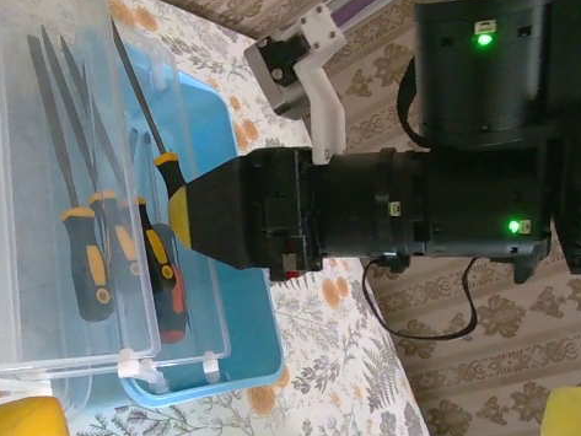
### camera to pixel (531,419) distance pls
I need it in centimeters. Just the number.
69.7

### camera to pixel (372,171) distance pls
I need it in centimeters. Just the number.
23.4

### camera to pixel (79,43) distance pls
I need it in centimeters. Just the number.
27.0

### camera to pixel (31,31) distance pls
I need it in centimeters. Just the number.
24.4

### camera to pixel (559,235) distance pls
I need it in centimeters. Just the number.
21.0

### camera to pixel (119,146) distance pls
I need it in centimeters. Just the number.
25.6

